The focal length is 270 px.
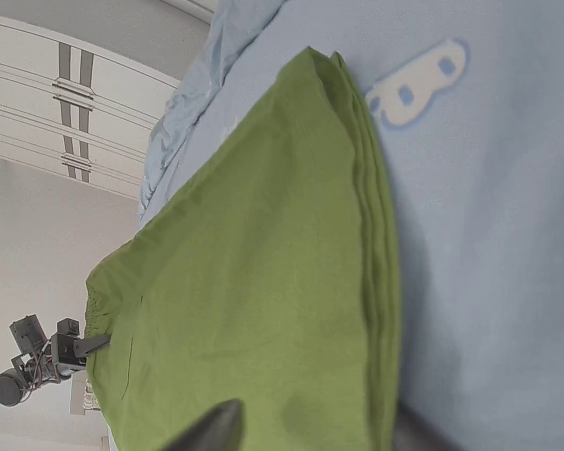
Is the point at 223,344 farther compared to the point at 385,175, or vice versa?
the point at 223,344

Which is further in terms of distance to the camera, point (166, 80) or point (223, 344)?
point (166, 80)

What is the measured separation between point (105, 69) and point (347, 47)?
142.3 cm

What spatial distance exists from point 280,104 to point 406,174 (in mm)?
74

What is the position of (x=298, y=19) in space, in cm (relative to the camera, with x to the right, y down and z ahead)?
(1.5, -21.6, 25.5)

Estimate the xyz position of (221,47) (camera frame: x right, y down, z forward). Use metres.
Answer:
(-0.114, -0.329, 0.463)

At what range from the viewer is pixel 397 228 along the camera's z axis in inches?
3.31

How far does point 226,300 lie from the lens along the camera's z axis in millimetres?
148

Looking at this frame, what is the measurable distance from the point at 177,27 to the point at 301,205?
5.269ft

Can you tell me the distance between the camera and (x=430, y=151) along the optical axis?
0.269 ft

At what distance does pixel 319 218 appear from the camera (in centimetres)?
11.2

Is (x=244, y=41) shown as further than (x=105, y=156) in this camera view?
No

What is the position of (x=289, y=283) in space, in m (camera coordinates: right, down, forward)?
(0.003, 0.025, 0.115)

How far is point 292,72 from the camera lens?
0.126m

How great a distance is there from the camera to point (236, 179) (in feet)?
0.569

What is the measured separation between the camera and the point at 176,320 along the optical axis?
0.196 meters

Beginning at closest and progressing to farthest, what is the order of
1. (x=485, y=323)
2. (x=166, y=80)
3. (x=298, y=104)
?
(x=485, y=323), (x=298, y=104), (x=166, y=80)

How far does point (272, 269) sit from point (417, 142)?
0.081 meters

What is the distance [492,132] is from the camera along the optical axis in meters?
0.065

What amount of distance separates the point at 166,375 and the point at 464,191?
21.8cm

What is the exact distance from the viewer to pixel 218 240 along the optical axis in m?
0.176

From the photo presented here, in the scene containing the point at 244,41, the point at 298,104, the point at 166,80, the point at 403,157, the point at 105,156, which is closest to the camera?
the point at 403,157

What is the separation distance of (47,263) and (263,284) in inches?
117.29
